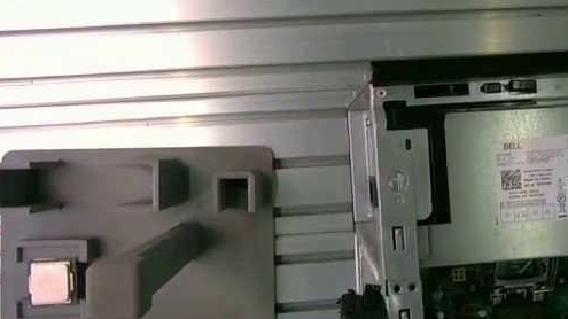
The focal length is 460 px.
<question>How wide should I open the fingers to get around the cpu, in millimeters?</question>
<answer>It measures about 34 millimeters.</answer>
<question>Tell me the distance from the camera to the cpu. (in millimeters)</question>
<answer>I'd say 348 millimeters.</answer>
